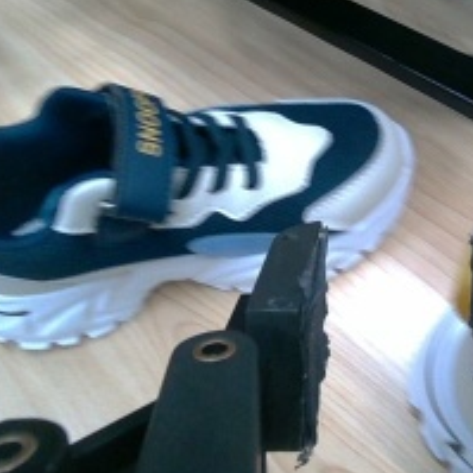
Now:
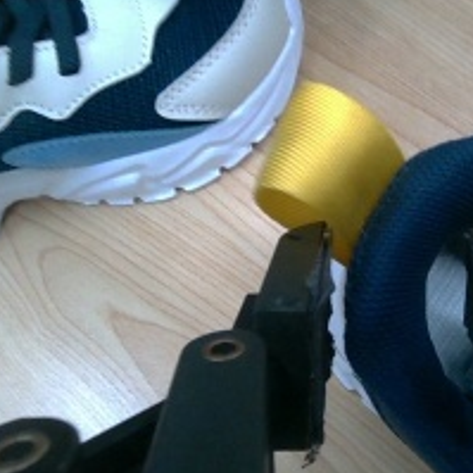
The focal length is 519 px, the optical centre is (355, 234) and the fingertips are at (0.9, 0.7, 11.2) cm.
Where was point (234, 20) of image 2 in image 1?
[367, 159]
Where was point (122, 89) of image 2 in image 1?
[284, 202]
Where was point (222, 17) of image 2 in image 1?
[358, 157]
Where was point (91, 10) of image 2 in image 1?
[264, 145]
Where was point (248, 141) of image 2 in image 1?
[359, 249]
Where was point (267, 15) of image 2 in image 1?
[390, 158]
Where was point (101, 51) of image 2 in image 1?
[271, 174]
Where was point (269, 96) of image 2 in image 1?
[381, 216]
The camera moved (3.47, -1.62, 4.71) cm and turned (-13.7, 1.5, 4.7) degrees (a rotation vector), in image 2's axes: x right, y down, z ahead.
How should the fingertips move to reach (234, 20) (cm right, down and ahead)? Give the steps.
Same point in image 1: (367, 159)
Lens distortion: small
Without the rotation = (367, 159) rotated by (13.7, -1.5, -4.7) degrees = (342, 25)
Shift in x = 342 − 234 = 108 px
Pixels from centre = 342 − 355 = -13 px
Depth = (focal length × move right − pixels from centre × move ahead) / shift = (519 × 3.47 − (-13) × 4.71) / 108 = (1800.93 − (-61.23)) / 108 = 1862.16 / 108 = 17.2 cm
Right of the camera = (x − centre x) × depth / focal length = (234 − 355) × 17.2 / 519 = -4.0 cm
Down from the camera = (y − centre y) × depth / focal length = (20 − 234) × 17.2 / 519 = -7.1 cm
From the fingertips = (right, down, depth) − fingertips = (-4.0, -7.1, 17.2) − (0.9, 0.7, 11.2) = (-4.9, -7.8, 6.0) cm
Between the fingers? no
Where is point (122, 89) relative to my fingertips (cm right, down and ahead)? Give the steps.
Same point in image 1: (284, 202)
Lens distortion: small
Without the rotation = (284, 202) rotated by (13.7, -1.5, -4.7) degrees = (259, 80)
Shift in x = 259 − 122 = 137 px
Pixels from centre = 259 − 355 = -96 px
Depth = (focal length × move right − pixels from centre × move ahead) / shift = (519 × 3.47 − (-96) × 4.71) / 137 = (1800.93 − (-452.16)) / 137 = 2253.09 / 137 = 16.4 cm
Right of the camera = (x − centre x) × depth / focal length = (122 − 355) × 16.4 / 519 = -7.4 cm
Down from the camera = (y − centre y) × depth / focal length = (89 − 234) × 16.4 / 519 = -4.6 cm
From the fingertips = (right, down, depth) − fingertips = (-7.4, -4.6, 16.4) − (0.9, 0.7, 11.2) = (-8.3, -5.3, 5.2) cm
Between the fingers? no
